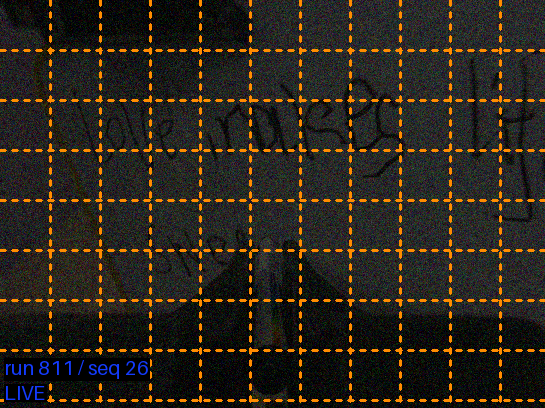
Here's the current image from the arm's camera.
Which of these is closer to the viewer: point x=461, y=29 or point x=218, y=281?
point x=218, y=281
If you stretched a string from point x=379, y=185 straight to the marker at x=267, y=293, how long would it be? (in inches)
3.7
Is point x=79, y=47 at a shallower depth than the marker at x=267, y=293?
No
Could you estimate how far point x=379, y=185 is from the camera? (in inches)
7.2
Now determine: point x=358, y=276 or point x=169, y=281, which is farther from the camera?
point x=169, y=281
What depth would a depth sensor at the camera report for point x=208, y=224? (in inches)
9.3
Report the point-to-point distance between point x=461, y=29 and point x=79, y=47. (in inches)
8.1
